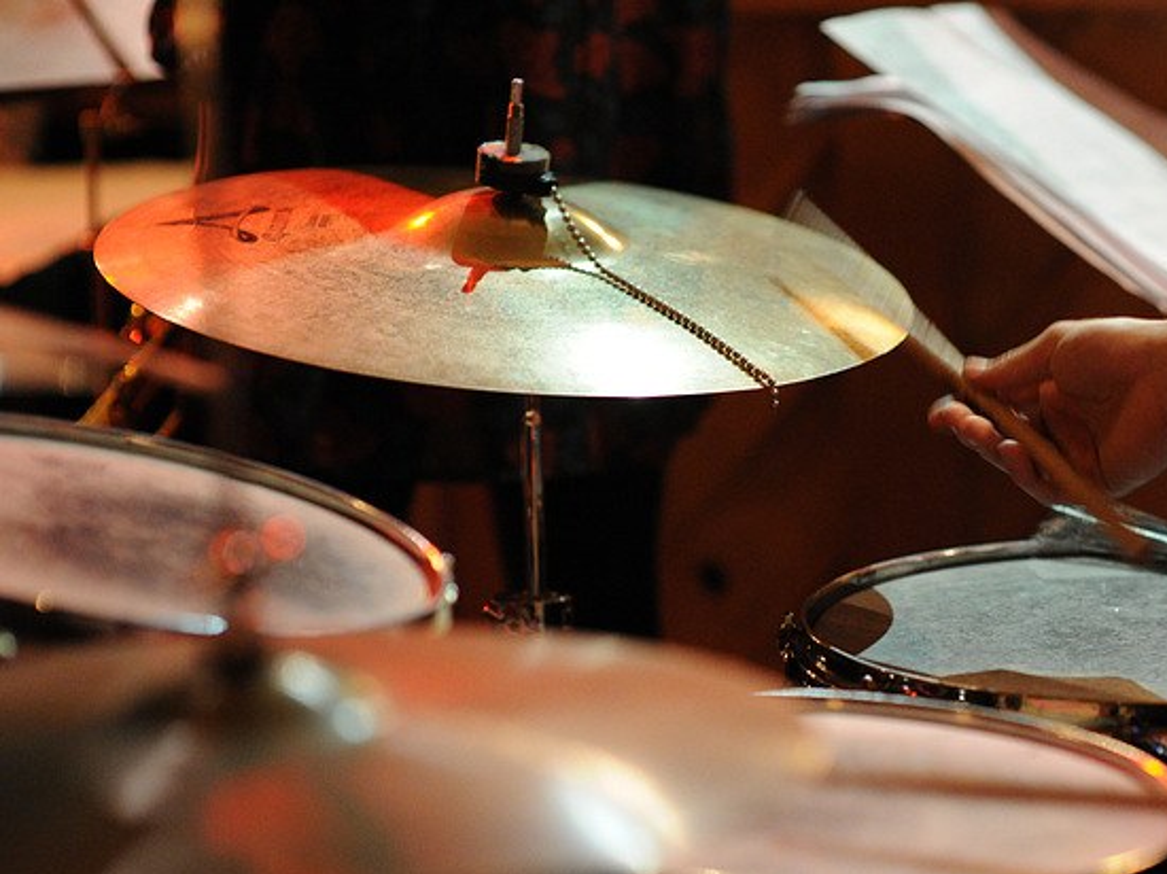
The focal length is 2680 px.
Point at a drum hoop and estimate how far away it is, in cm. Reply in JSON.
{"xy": [1059, 705], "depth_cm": 128.3}
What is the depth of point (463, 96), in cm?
176.5
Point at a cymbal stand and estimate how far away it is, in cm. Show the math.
Location: (525, 181)
Edge pixels: (516, 79), (533, 631)
Size in pixels = √((533 − 516)² + (631 − 79)²) = 552 px
Physical size ≈ 29.7 cm
Distance = focal length × physical size ÷ size in pixels = 2680 × 29.7 ÷ 552 = 144.2 cm
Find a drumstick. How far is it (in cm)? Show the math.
Location: (985, 401)
Edge pixels: (790, 202), (1142, 558)
Size in pixels = √((1142 − 790)² + (558 − 202)²) = 501 px
Physical size ≈ 26.8 cm
Distance = focal length × physical size ÷ size in pixels = 2680 × 26.8 ÷ 501 = 143.4 cm
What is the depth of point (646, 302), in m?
1.38
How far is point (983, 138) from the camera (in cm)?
187.7
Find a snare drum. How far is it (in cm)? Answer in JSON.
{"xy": [1112, 648], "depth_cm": 138.5}
